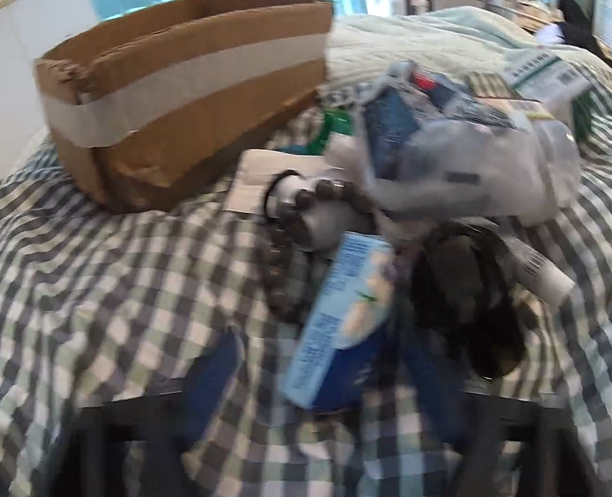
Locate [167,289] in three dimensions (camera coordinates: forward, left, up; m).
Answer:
(0.132, 0.071, -0.020)

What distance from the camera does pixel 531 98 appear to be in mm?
165

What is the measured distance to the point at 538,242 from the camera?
0.140m

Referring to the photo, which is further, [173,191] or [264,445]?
[173,191]

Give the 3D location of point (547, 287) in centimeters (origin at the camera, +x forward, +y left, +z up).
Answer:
(9.0, -10.5, -1.6)

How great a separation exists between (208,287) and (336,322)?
86 mm

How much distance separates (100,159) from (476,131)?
8.16 inches

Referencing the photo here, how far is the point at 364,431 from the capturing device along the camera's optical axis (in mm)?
104

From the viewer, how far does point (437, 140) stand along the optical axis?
0.096 metres

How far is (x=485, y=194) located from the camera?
0.095m

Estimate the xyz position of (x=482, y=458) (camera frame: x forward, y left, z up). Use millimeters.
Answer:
(43, -41, -49)

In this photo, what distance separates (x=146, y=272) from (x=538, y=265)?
191mm

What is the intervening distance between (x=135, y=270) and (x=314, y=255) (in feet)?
0.342

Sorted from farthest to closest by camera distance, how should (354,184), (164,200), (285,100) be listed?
1. (285,100)
2. (164,200)
3. (354,184)

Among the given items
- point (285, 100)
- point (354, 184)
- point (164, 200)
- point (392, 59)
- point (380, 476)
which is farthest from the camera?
point (392, 59)

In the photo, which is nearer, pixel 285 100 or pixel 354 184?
pixel 354 184

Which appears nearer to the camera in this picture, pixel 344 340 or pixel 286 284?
pixel 344 340

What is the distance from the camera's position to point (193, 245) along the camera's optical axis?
0.526 feet

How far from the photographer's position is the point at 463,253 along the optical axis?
0.339ft

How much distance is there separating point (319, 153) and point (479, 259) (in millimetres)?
178

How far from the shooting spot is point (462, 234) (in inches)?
4.10

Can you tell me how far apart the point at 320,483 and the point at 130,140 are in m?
0.204

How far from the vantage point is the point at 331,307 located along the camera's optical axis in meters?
0.097
